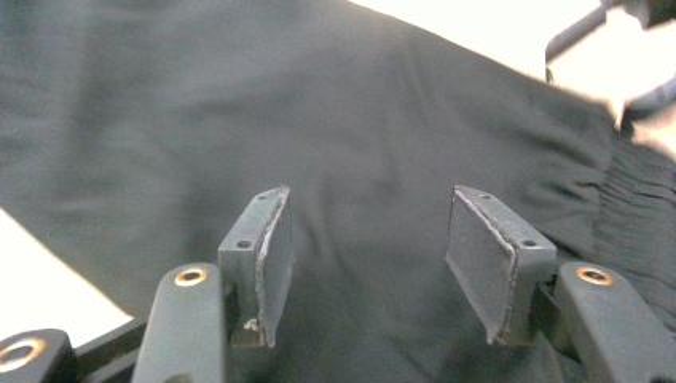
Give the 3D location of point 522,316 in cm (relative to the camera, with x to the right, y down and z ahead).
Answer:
(4.0, 2.7, 7.4)

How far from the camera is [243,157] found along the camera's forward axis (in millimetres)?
205

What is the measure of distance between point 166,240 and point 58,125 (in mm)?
93

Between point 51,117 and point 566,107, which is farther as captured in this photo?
point 566,107

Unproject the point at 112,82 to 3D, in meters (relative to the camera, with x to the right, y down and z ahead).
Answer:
(-0.139, -0.068, 0.212)

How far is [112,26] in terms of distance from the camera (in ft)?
0.762

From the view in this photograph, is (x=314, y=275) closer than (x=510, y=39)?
Yes

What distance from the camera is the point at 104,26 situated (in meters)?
0.230

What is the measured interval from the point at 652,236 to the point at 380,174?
166mm

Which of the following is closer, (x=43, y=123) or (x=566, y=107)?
(x=43, y=123)

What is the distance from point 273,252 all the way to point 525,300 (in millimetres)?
57

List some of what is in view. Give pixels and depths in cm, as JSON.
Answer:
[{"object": "black cloth", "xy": [334, 120], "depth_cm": 23.0}]

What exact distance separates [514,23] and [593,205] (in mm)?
208

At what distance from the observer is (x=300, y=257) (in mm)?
190

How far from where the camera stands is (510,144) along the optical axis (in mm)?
244

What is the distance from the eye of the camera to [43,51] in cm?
21.2

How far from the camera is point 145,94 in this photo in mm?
212

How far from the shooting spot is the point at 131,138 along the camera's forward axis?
0.195m
